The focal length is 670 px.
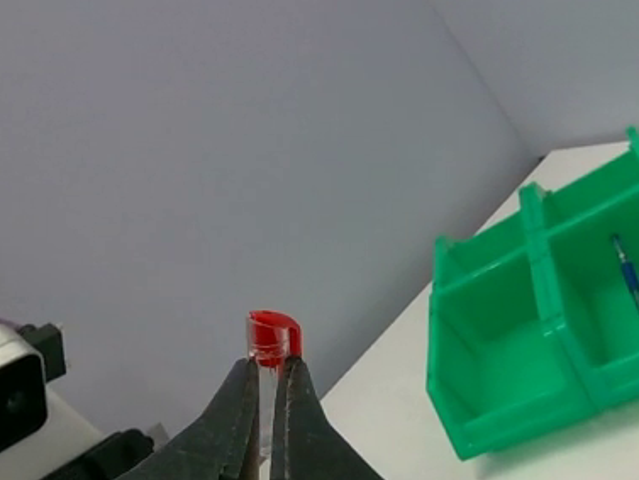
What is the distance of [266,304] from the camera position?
0.859 m

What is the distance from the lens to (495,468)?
55.4cm

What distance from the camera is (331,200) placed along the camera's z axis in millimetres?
893

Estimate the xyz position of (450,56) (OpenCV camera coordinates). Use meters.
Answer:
(0.183, -0.256, 0.963)

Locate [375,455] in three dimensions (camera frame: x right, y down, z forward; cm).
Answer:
(5.8, 22.3, 67.7)

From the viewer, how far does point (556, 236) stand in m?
0.621

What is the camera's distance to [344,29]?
0.896m

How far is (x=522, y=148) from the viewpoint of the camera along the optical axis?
102.0 cm

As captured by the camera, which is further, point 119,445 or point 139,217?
point 139,217

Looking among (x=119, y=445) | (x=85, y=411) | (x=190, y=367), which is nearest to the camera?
(x=119, y=445)

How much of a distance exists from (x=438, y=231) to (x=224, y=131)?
33.7 cm

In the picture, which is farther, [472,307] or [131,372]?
[131,372]

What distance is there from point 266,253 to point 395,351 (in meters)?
0.205

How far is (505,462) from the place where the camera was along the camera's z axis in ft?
1.817

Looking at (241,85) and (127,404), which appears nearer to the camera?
(127,404)

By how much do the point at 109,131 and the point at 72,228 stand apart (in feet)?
0.394

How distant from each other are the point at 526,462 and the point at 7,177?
60.4 centimetres

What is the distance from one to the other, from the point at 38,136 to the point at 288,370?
69.7 cm

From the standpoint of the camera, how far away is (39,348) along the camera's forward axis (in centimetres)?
24.4

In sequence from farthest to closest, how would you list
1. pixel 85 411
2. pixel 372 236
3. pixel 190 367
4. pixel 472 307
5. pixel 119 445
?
pixel 372 236 > pixel 190 367 > pixel 85 411 > pixel 472 307 > pixel 119 445

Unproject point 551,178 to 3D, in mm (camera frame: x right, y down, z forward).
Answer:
(310, -80, 907)

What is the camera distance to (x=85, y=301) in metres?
0.766

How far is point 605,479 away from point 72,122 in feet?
2.107
